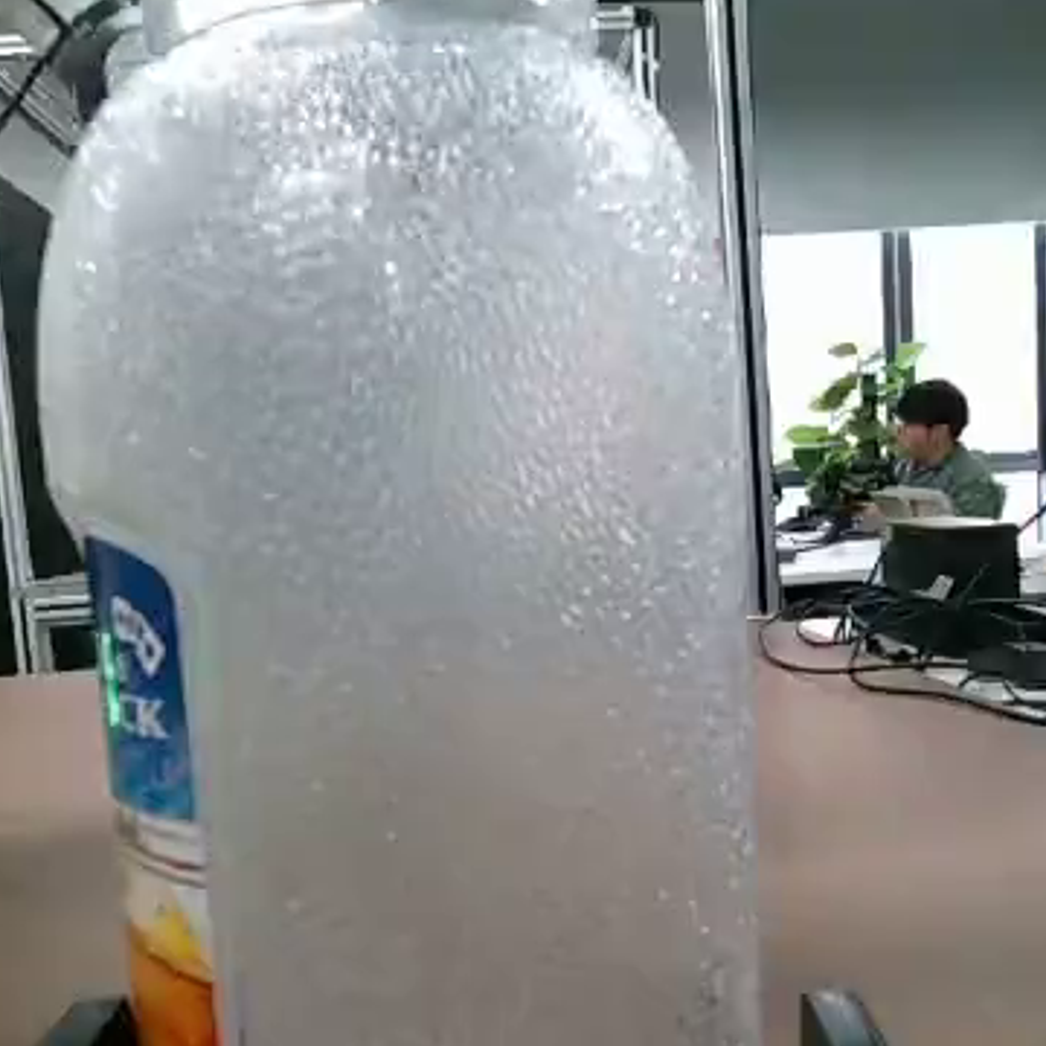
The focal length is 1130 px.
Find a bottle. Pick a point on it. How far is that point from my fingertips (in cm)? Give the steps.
Where the fingertips would meet: at (479, 1009), depth: about 15.6 cm
Bottle: at (393, 408), depth: about 10.8 cm
Ahead = object depth - fingertip depth = 10.8 - 15.6 = -4.8 cm
Right of the fingertips: about -0.6 cm
Down from the fingertips: about -7.4 cm
Distance = sqrt(ahead^2 + right^2 + down^2) = sqrt((-4.8)^2 + (-0.6)^2 + (-7.4)^2) = 8.8 cm
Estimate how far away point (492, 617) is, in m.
0.111
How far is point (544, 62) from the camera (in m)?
0.117
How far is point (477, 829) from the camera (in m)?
0.113
